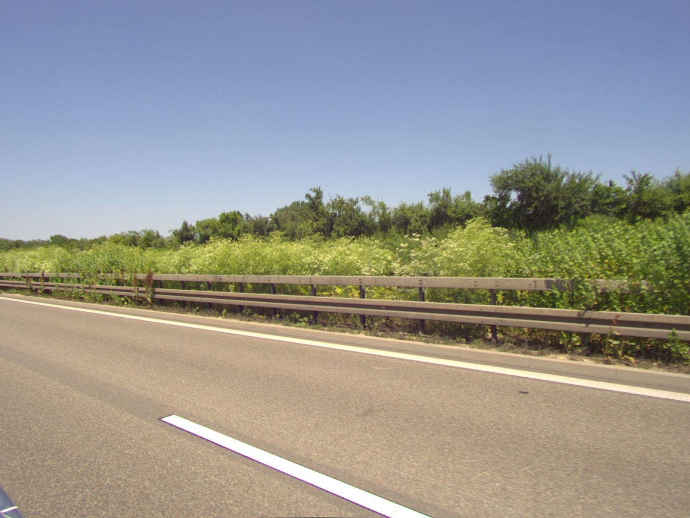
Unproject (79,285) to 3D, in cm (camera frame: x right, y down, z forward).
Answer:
(-1126, 109, 1747)

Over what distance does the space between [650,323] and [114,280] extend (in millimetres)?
15451

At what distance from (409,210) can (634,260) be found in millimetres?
31408

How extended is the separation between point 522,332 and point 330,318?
4409 millimetres

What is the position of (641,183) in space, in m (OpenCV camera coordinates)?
(17.41, -4.36, 26.68)

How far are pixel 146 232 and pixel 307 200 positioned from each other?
3691cm

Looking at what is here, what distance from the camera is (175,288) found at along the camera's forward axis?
13.4 metres

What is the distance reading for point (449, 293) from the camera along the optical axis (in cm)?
912

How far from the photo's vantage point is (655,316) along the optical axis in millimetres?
7075

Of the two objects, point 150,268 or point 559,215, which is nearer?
point 150,268

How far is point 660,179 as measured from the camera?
27275 mm

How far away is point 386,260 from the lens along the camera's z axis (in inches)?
420

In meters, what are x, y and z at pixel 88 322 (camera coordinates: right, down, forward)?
(-7.08, 1.70, 11.40)

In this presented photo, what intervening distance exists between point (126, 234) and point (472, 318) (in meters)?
72.8

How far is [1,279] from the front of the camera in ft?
81.8

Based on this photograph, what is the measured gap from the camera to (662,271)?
5.81m

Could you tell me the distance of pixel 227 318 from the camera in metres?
11.0

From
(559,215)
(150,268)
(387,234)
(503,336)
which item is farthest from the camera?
(387,234)

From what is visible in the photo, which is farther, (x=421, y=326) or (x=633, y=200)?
(x=633, y=200)

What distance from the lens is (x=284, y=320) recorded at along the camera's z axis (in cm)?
1039

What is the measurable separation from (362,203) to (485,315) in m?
32.1

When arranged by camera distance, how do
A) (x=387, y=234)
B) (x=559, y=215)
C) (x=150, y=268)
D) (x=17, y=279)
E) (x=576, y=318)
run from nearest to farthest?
1. (x=576, y=318)
2. (x=150, y=268)
3. (x=17, y=279)
4. (x=559, y=215)
5. (x=387, y=234)

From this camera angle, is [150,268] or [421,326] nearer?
[421,326]
